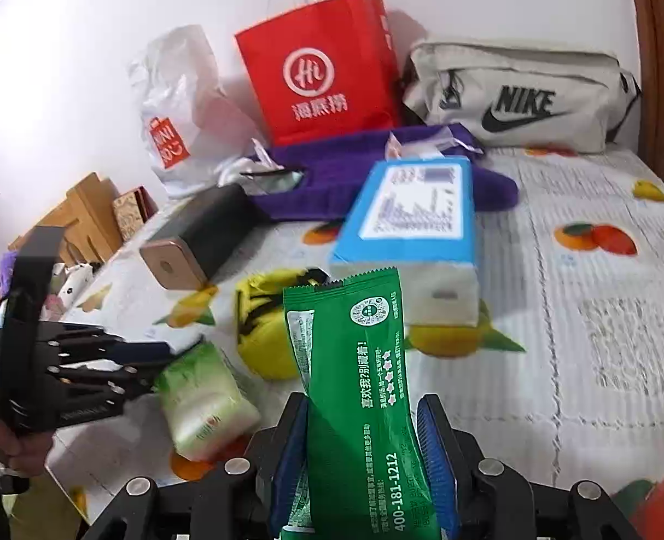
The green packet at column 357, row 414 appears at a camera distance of 0.105 metres.
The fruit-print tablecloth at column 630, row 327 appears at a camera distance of 0.155 metres.
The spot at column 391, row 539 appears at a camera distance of 0.074 metres.
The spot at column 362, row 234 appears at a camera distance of 0.216 metres.
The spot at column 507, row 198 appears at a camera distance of 0.300 metres.
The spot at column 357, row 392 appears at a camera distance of 0.112 metres.
